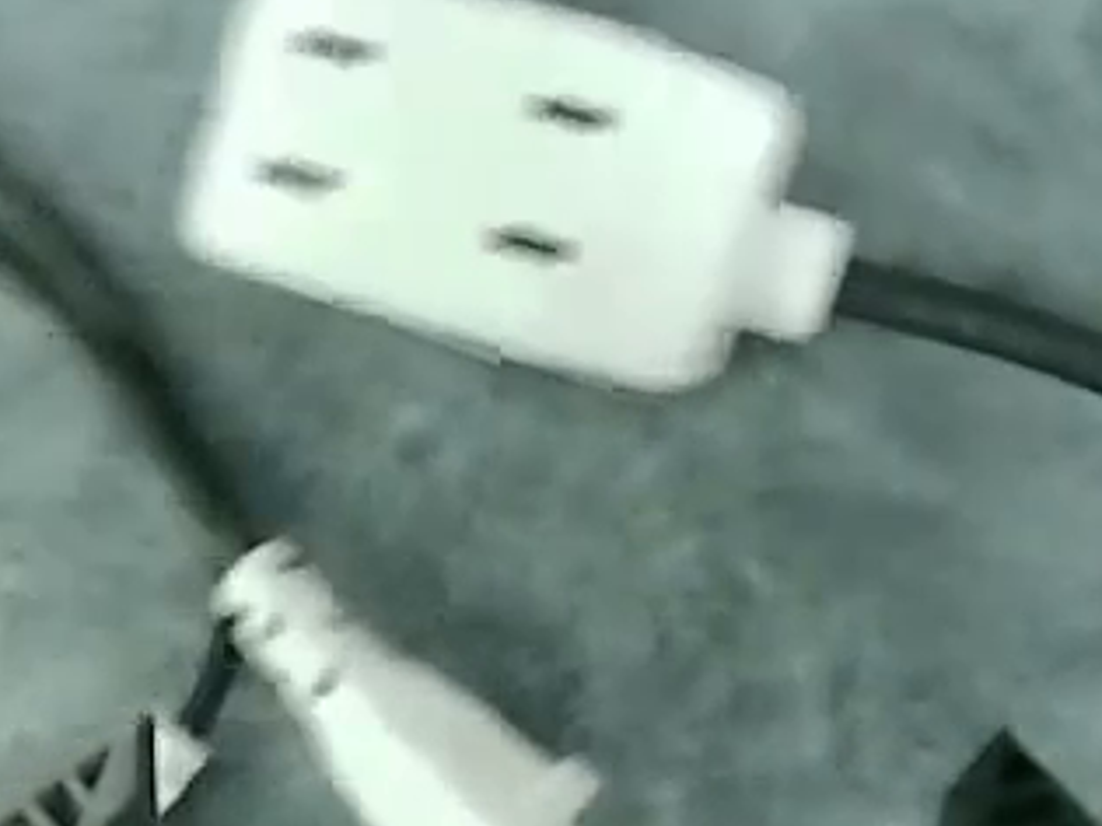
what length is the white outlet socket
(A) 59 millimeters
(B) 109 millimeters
(A) 59 millimeters
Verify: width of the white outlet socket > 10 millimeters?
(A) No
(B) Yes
(B) Yes
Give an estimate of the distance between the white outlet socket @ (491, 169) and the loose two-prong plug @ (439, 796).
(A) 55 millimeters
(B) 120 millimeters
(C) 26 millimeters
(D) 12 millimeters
(A) 55 millimeters
